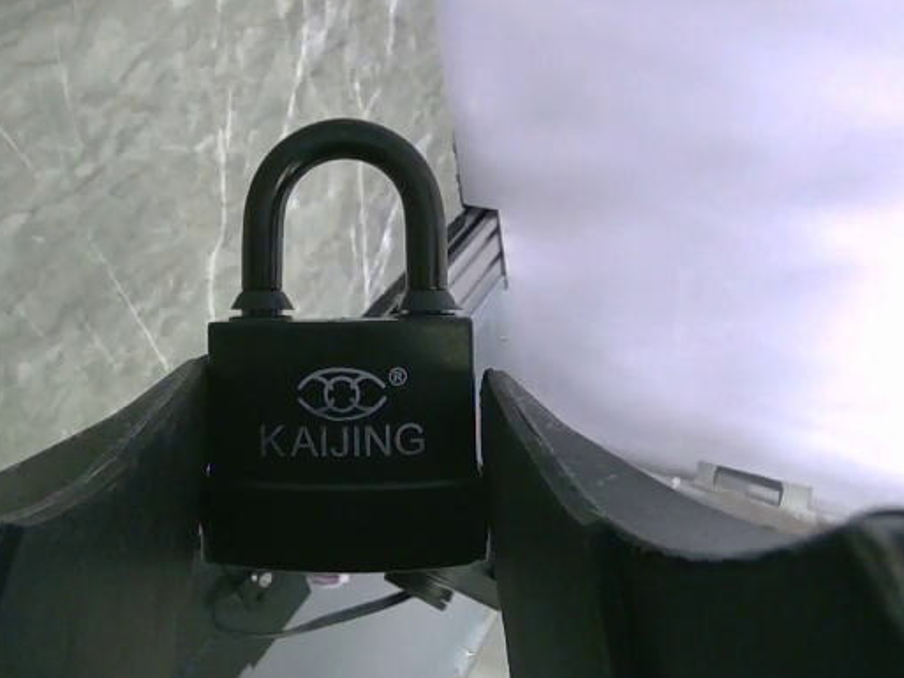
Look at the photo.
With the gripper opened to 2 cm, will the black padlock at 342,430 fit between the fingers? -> no
